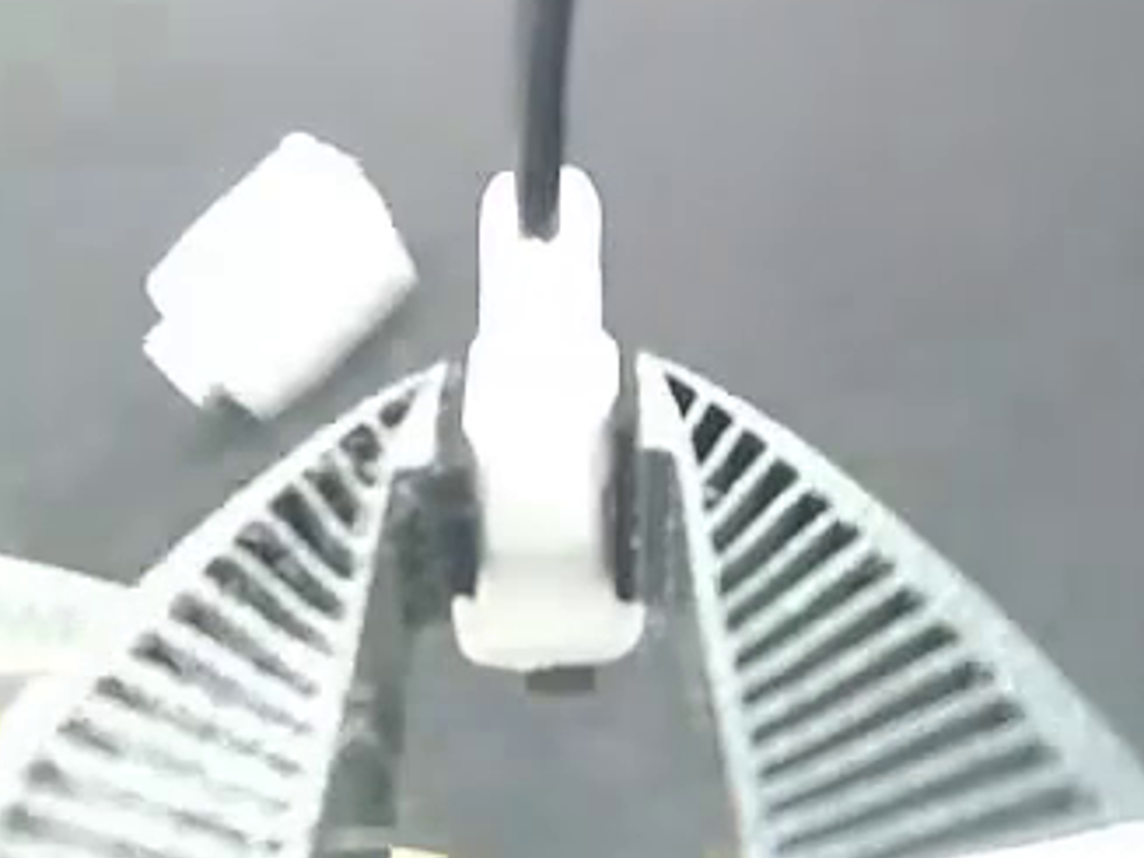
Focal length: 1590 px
<question>Grasp planning: width of the small white scrap at pixel (295, 264)? Measure in centimeters. Just the number.</question>
<answer>6.0</answer>
<question>I'm trying to tell which is farther from the camera, the white plug at pixel (544, 611) or the small white scrap at pixel (295, 264).</question>
<answer>small white scrap</answer>
